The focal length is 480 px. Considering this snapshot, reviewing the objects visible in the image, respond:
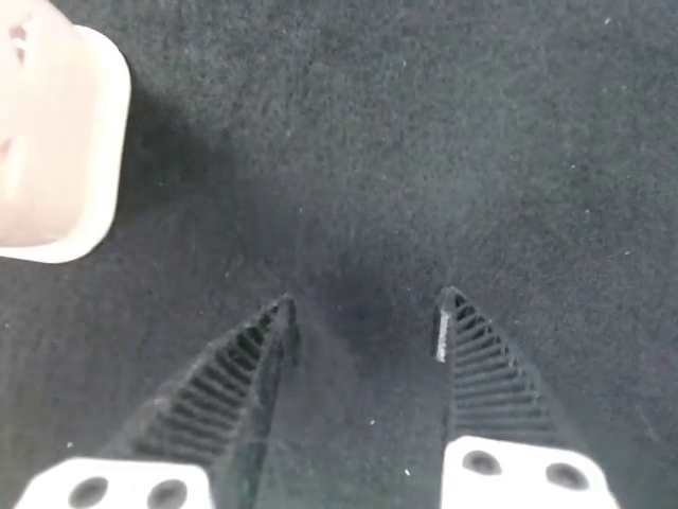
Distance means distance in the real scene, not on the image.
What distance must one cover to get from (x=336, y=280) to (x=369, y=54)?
0.251ft

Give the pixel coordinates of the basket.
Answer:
(64,138)

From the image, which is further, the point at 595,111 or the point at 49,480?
the point at 595,111

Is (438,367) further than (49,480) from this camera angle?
Yes

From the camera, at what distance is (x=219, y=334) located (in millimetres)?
159

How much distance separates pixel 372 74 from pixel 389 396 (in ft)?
0.35

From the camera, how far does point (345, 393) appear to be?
16.1cm

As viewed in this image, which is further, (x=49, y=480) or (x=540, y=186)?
(x=540, y=186)

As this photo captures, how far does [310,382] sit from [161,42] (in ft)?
0.41

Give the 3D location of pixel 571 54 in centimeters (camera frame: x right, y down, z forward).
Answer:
(8.0, -6.4, 16.1)

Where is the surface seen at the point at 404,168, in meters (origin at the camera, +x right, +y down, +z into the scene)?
(0.024, -0.027, 0.162)

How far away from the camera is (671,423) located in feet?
0.53

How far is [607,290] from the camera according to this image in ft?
0.53

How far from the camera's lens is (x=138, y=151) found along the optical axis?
161mm

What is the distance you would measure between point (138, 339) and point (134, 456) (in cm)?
8.6

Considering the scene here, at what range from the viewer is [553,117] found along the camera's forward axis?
16.1 centimetres

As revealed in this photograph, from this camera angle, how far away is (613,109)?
0.529ft

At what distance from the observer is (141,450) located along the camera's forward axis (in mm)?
82
